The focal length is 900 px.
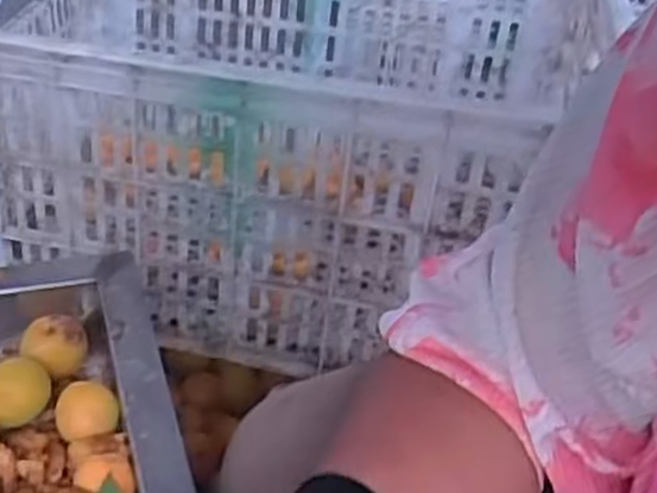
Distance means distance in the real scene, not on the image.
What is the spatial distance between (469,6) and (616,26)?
0.155m

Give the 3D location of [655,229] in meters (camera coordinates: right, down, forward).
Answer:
(0.093, -0.005, 0.275)

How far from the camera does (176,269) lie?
73.9 cm

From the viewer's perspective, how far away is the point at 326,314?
28.90 inches

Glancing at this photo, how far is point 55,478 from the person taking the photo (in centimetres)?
48.7

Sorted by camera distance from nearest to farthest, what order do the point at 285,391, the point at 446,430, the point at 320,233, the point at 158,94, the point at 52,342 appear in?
the point at 446,430 < the point at 285,391 < the point at 52,342 < the point at 158,94 < the point at 320,233

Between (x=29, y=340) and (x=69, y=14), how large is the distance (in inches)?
19.14

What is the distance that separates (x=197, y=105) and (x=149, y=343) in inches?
7.22

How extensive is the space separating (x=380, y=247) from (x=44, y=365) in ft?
0.874

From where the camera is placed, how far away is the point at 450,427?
361mm

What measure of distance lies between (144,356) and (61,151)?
0.229 meters

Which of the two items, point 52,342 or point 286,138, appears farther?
point 286,138

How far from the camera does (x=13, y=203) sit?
71.1cm

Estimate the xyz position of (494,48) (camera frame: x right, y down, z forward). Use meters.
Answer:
(0.165, -0.200, 0.931)

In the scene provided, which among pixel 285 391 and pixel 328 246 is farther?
pixel 328 246

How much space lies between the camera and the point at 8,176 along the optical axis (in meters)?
0.693

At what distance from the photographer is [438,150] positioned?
0.627 m

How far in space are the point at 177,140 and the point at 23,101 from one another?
0.120m

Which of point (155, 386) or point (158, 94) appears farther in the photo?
point (158, 94)

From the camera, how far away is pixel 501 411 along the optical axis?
37.6cm

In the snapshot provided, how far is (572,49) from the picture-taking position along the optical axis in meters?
0.914

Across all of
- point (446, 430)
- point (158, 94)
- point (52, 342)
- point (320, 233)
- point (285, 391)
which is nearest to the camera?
point (446, 430)

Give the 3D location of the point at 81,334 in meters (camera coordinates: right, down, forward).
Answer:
(-0.154, 0.055, 0.551)
